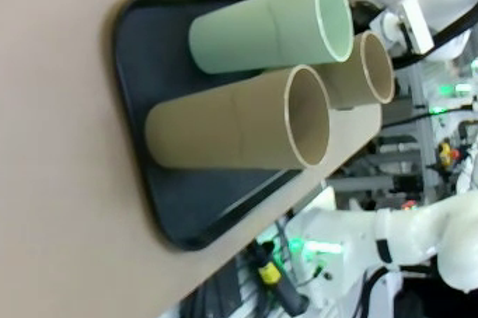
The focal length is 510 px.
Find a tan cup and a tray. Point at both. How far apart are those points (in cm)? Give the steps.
Tan cup: at (265, 121), depth ≈ 39.3 cm
Tray: at (196, 203), depth ≈ 53.8 cm
Offset across the image ≈ 9.8 cm
Depth offset = 53.8 - 39.3 = 14.5 cm
Distance = sqrt(offset across the image^2 + depth offset^2) = sqrt(9.8^2 + 14.5^2) = 17.5 cm
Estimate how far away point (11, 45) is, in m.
0.355
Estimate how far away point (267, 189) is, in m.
0.653
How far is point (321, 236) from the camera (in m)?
1.019
